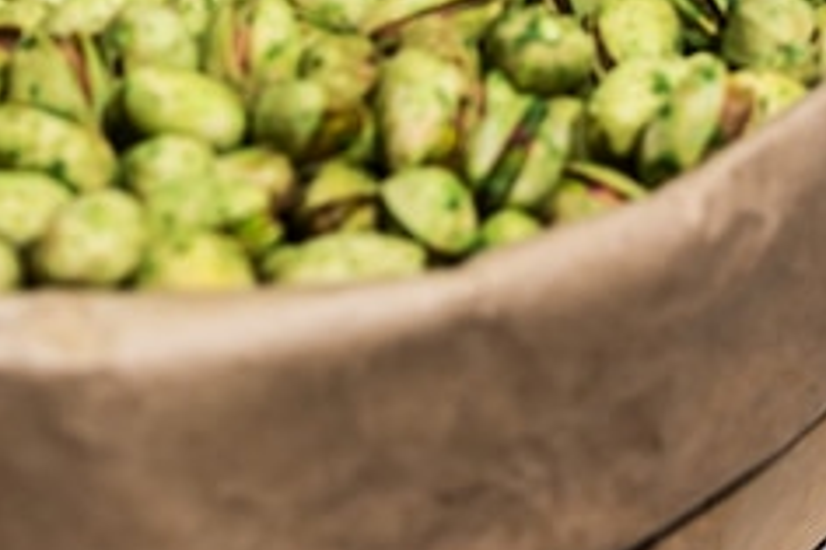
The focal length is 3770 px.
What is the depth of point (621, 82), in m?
0.480
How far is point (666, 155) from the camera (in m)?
0.472
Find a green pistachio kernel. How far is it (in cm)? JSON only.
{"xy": [344, 260], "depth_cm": 45.8}
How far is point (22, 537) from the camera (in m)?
0.438
